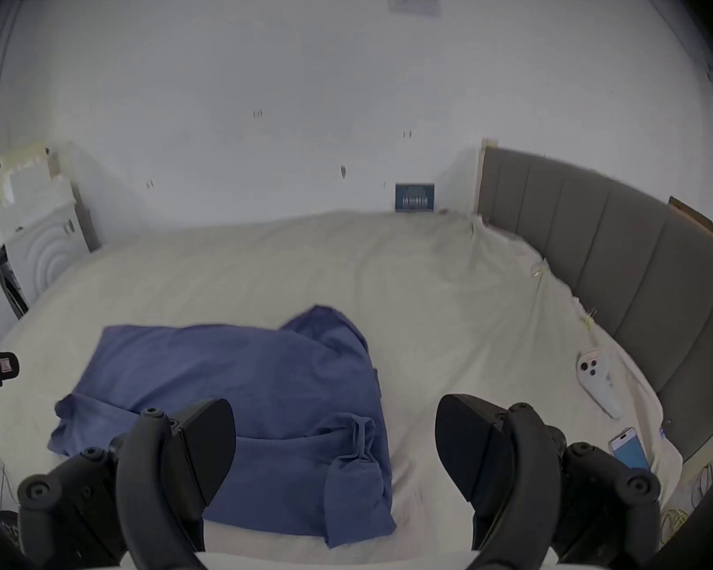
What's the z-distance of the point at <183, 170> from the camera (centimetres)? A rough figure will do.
91

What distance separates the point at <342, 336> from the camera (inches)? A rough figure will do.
15

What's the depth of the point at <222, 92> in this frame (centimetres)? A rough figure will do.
75

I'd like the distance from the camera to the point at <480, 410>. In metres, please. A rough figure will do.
0.08

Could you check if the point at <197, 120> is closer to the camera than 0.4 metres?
no

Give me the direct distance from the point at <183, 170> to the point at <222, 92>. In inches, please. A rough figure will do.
16

